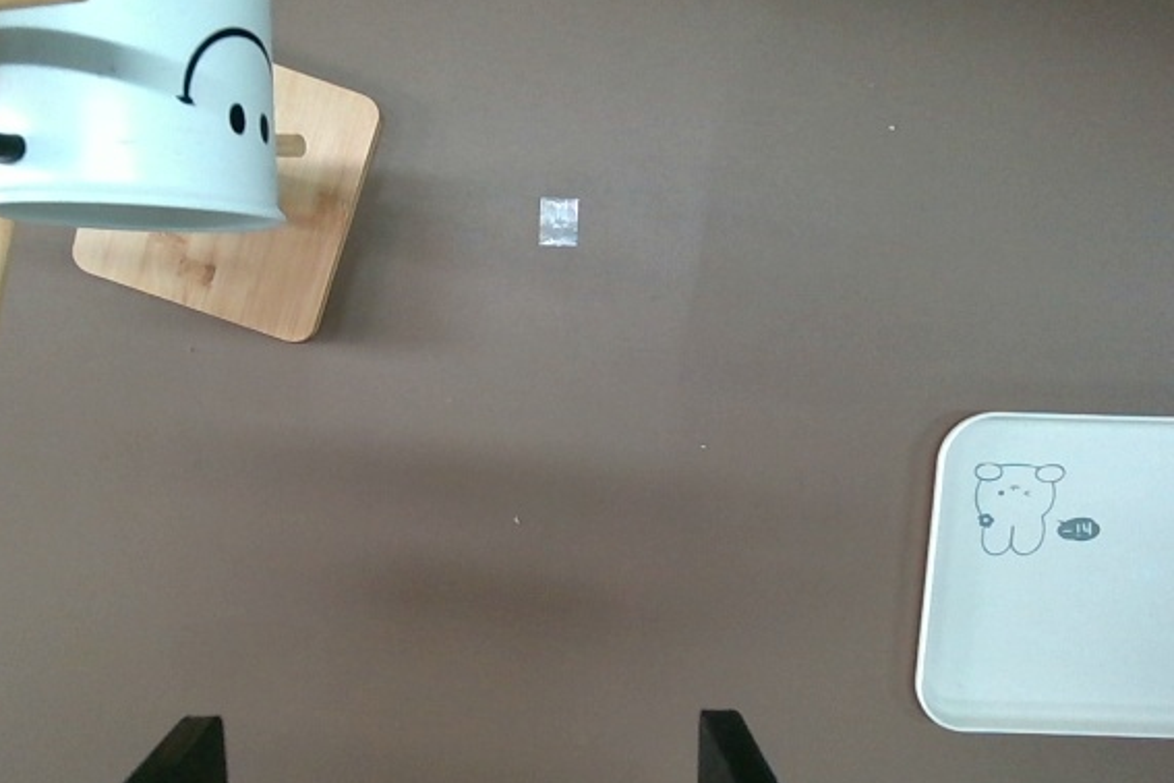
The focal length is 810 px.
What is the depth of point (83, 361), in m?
0.522
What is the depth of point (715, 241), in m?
0.508
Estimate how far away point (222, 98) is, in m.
0.242
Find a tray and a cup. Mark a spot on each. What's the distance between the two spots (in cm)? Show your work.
Tray: pixel (1046, 620), depth ≈ 53.7 cm
Cup: pixel (123, 102), depth ≈ 22.5 cm
Offset in the image plane ≈ 51.9 cm
Depth offset = 53.7 − 22.5 = 31.2 cm
Distance = √(offset in the image plane² + depth offset²) = √(51.9² + 31.2²) = 60.6 cm
